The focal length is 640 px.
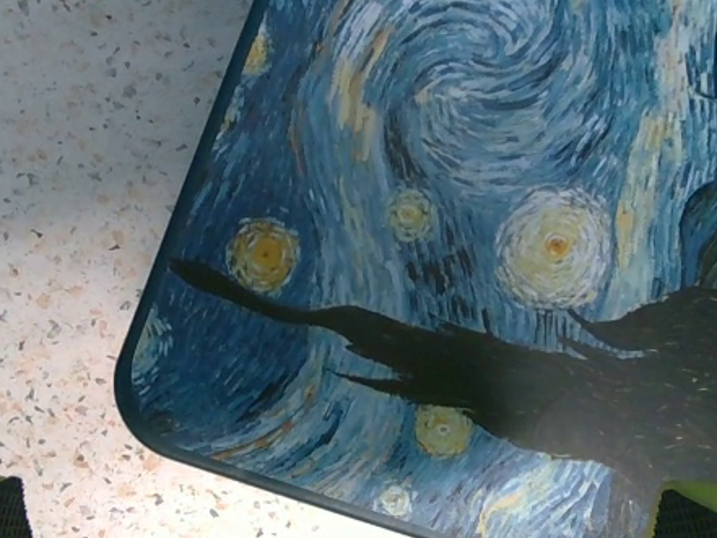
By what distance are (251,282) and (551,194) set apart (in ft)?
0.191

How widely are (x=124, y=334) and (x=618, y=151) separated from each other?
5.38 inches

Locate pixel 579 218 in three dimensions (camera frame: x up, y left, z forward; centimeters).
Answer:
(0.9, -4.2, 12.2)

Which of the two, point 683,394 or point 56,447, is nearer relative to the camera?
point 683,394

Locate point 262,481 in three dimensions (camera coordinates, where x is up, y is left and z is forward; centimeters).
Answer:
(-3.9, 1.8, 11.5)

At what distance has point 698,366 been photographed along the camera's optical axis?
129mm

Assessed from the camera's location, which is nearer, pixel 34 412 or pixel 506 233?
pixel 506 233

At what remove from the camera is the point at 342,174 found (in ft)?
0.371

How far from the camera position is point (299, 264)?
113 millimetres

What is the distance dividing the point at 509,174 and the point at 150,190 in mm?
106

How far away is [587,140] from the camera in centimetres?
12.1

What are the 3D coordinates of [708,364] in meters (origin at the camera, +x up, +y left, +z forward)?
(-0.019, -0.070, 0.129)

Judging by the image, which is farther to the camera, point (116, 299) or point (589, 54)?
point (116, 299)

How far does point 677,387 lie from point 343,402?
0.221 feet

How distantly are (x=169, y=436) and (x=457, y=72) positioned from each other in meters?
0.083

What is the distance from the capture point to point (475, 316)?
120 millimetres

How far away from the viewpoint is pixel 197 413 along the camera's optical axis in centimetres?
11.1

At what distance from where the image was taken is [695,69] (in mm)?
124

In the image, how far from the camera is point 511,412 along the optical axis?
0.401ft

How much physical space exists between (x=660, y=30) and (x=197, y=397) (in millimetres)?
110

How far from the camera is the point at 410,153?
0.115 metres
